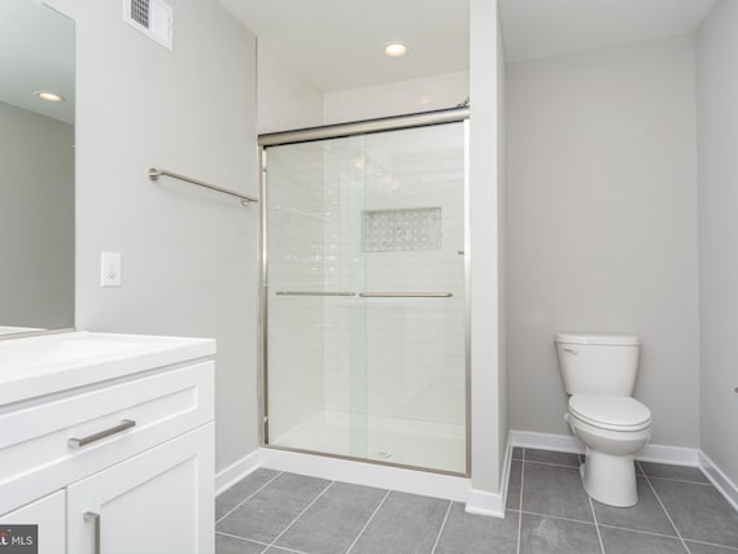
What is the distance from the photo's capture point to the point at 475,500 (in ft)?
6.55

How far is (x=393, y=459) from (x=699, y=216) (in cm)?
215

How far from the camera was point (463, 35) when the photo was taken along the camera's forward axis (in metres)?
2.49

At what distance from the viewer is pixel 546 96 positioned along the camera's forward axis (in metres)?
2.79

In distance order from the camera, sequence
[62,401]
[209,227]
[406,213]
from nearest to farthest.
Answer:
[62,401] → [209,227] → [406,213]

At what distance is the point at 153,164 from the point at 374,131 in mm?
1112

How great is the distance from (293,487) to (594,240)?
222cm

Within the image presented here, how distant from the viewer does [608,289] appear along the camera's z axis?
2.67 metres

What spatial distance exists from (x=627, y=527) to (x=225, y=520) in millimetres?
1717

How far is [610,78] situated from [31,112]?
291 cm

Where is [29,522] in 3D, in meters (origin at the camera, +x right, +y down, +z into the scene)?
(-0.61, 0.44, 0.78)

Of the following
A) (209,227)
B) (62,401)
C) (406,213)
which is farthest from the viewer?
(406,213)

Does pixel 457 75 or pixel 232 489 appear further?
pixel 457 75

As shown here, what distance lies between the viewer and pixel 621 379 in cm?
247

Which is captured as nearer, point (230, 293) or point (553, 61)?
point (230, 293)

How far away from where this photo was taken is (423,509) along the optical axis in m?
2.02

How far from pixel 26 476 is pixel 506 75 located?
3.06m

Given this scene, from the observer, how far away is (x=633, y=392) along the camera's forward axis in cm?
262

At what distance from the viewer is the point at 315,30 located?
8.02 ft

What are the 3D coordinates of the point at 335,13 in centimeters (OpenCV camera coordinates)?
(-18, -136, 229)

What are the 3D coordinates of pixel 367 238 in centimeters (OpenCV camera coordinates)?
(-1, -22, 255)

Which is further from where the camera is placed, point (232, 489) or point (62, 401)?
point (232, 489)

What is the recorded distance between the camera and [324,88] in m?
3.22
